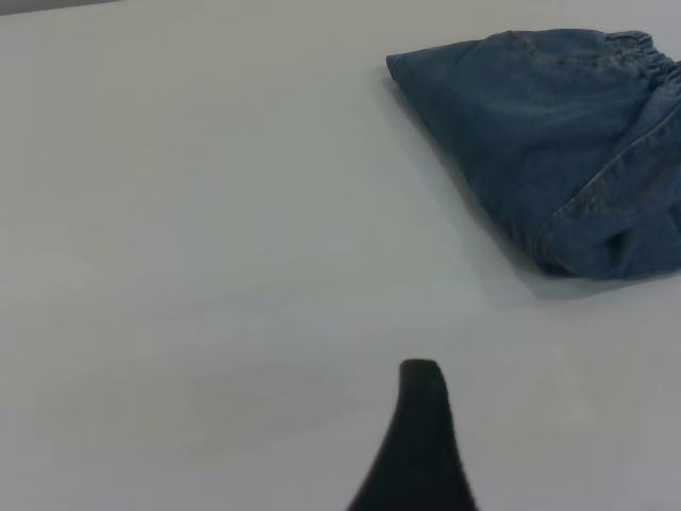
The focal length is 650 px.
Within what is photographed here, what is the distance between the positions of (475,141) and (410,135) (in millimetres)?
68

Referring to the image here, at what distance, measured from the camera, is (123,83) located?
59.1cm

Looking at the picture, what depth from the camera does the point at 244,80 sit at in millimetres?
601

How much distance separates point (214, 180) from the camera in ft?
1.76

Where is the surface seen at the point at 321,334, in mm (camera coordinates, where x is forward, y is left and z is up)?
(466, 19, -51)

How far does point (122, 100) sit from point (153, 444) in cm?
31.3

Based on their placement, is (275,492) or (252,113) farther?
(252,113)

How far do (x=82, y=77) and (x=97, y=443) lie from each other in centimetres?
34.1

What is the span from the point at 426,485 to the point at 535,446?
37.6cm

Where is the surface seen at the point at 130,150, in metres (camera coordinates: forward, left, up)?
(0.549, 0.182, 0.095)

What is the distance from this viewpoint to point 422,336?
1.537 feet

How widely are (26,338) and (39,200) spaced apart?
0.12 metres

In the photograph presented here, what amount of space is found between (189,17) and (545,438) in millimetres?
502

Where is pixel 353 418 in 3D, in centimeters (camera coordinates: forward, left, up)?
(43.4, -0.4, -10.4)

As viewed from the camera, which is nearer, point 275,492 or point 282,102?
point 275,492

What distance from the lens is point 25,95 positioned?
578 millimetres

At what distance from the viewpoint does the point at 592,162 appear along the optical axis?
0.50m

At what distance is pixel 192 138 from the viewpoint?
560 mm

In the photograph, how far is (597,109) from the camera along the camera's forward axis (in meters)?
0.53

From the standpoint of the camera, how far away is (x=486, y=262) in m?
0.51
